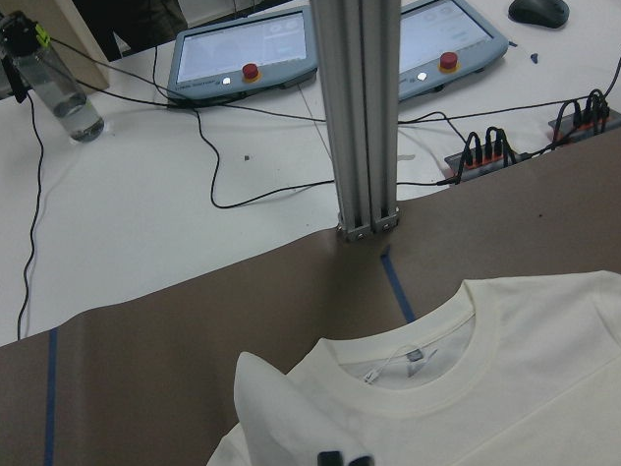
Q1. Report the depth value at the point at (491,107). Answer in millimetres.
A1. About 771 millimetres from the camera.

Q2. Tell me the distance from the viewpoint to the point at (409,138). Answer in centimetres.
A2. Its depth is about 76.4 centimetres.

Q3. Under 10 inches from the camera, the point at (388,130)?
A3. no

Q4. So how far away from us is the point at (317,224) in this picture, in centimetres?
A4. Looks like 70.1 centimetres.

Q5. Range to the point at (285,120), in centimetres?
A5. About 84.1 centimetres.

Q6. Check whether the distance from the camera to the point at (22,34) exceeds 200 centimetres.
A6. no

